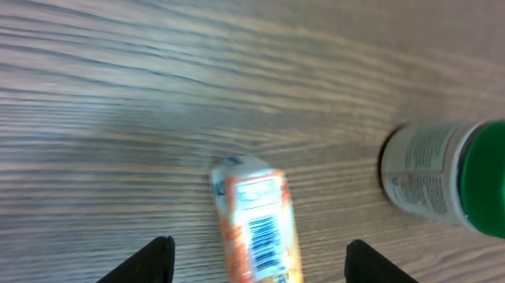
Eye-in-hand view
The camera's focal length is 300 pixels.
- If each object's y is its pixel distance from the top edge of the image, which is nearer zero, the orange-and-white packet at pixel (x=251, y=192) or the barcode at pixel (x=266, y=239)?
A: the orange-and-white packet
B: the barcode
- A
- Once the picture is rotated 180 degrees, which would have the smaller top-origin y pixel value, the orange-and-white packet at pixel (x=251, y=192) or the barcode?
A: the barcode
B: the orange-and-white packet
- A
